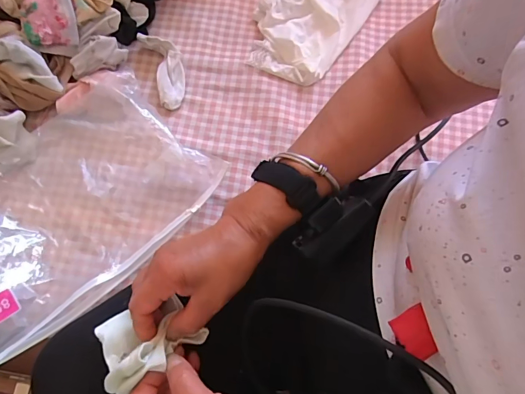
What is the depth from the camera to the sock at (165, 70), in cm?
56.7
